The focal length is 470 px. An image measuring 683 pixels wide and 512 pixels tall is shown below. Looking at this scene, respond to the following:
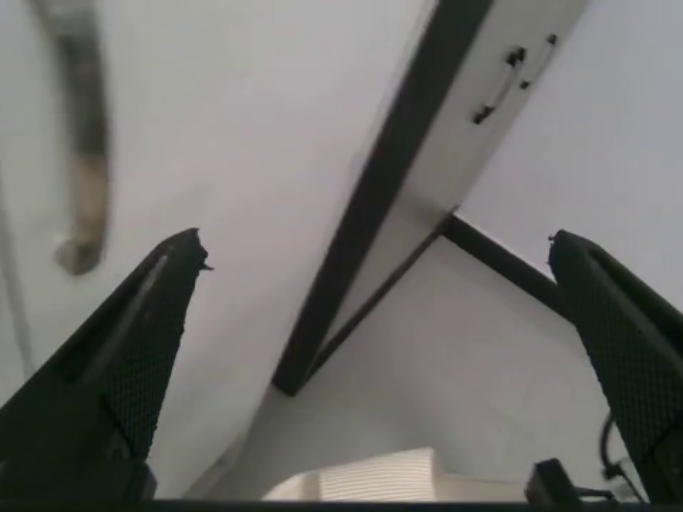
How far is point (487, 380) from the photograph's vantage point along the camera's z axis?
0.982 m

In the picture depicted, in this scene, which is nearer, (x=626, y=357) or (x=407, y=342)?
(x=626, y=357)

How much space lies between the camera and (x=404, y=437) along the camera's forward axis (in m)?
0.818

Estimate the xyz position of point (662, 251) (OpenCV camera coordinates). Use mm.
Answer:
(695, -11, 1014)

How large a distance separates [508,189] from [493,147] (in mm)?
146

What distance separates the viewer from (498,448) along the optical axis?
2.891 feet

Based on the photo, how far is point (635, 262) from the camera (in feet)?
3.432

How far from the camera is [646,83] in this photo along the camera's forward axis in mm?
883

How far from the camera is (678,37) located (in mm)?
836

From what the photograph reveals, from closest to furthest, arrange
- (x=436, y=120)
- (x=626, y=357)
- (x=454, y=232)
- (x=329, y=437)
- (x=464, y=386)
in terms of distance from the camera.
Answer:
(x=626, y=357), (x=436, y=120), (x=329, y=437), (x=464, y=386), (x=454, y=232)

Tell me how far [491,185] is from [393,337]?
1.425 feet

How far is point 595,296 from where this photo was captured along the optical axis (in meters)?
0.109

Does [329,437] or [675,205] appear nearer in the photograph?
[329,437]

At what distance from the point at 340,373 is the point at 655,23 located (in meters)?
0.845

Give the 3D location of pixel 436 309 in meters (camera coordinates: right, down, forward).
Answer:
(0.211, 0.121, 1.063)

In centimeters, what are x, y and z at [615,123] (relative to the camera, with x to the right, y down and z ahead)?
(54.5, -26.5, 93.5)

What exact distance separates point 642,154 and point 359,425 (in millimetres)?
774

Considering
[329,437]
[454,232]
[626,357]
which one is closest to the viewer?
[626,357]

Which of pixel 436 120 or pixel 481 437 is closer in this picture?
pixel 436 120

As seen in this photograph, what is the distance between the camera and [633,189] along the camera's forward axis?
980mm

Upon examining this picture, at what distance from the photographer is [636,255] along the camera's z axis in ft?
3.413

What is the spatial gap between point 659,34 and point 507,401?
2.454 feet

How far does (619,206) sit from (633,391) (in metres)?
1.069
